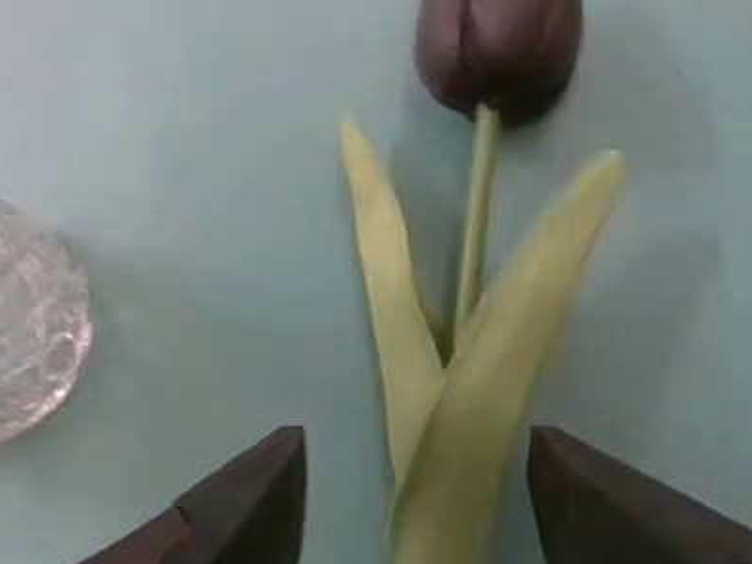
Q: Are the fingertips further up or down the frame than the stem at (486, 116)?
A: Down.
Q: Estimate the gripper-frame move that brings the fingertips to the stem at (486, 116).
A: 1.5 centimeters to the right; 5.7 centimeters up; 4.5 centimeters forward.
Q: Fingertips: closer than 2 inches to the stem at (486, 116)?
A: No.
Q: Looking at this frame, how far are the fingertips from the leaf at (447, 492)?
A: 0.7 centimeters.
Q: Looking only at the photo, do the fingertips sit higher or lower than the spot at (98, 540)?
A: Higher.
